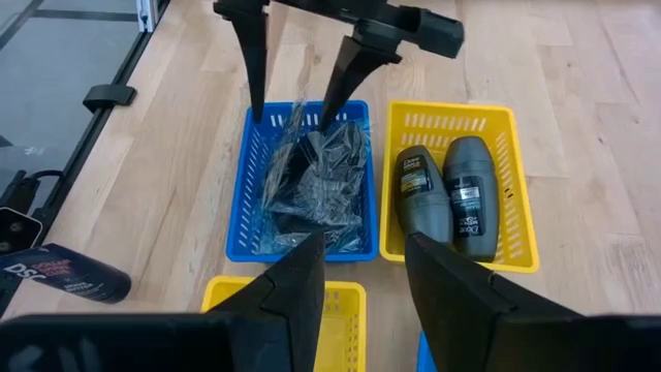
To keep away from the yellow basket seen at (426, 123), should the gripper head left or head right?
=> left
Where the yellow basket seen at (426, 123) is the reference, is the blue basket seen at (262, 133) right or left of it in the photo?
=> left
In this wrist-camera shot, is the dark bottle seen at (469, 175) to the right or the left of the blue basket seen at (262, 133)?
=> right
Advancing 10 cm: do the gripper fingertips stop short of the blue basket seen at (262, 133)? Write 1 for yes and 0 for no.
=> 1
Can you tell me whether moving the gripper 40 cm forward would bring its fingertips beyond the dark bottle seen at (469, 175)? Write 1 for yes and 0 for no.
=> 1
